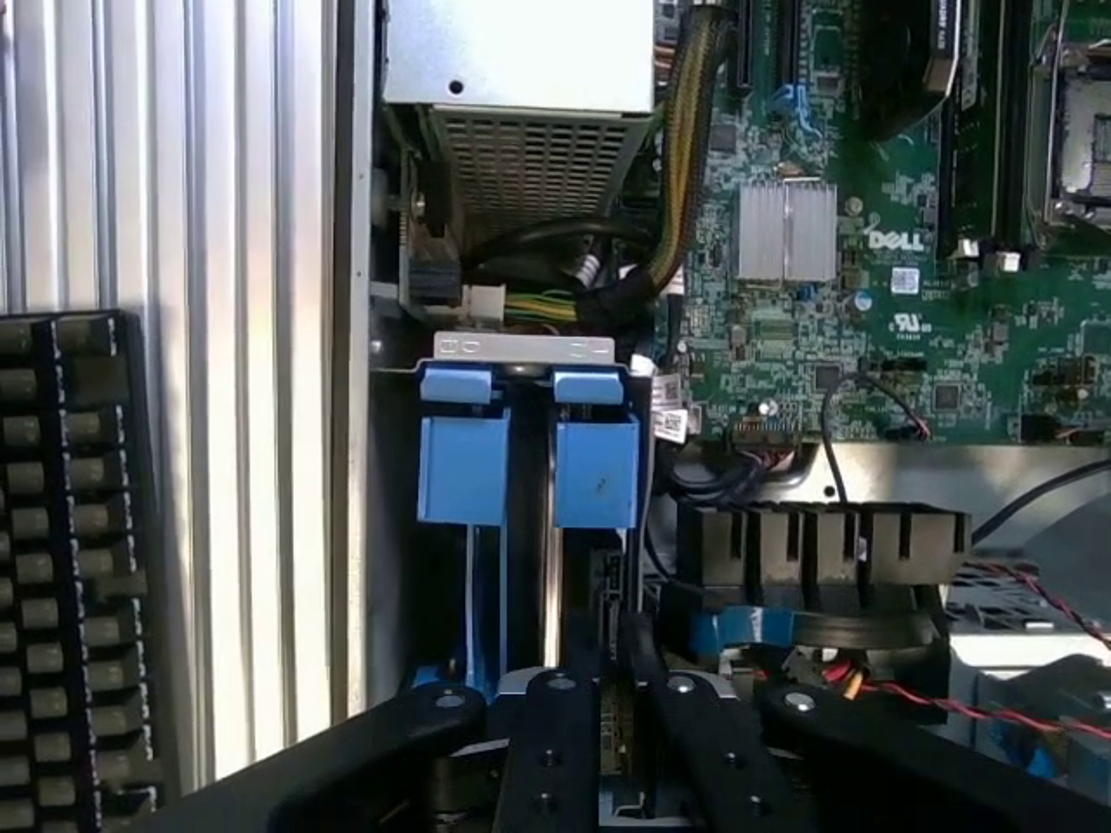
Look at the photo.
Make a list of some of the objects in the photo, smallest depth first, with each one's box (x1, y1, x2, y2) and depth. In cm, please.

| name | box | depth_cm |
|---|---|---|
| silver heatsink | [384, 0, 654, 246] | 15.7 |
| black cable bundle | [576, 5, 733, 328] | 22.3 |
| black cable bundle | [460, 215, 651, 271] | 22.3 |
| black cable bundle | [658, 293, 684, 370] | 25.5 |
| black keyboard | [0, 312, 175, 833] | 29.1 |
| black cable bundle | [972, 460, 1111, 547] | 29.8 |
| black cable bundle | [658, 451, 769, 508] | 30.0 |
| silver heatsink | [733, 180, 838, 283] | 30.0 |
| black cable bundle | [819, 373, 930, 503] | 31.0 |
| green motherboard | [677, 0, 1111, 444] | 31.8 |

